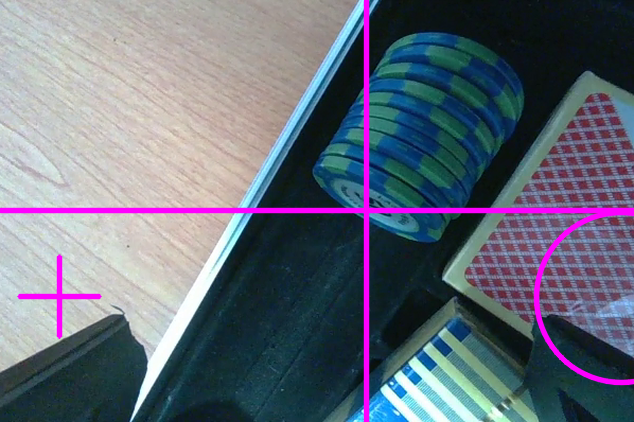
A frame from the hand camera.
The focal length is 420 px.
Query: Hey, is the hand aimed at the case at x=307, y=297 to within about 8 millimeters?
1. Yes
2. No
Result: 2. No
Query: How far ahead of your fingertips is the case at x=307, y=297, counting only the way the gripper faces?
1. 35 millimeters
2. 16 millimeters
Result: 1. 35 millimeters
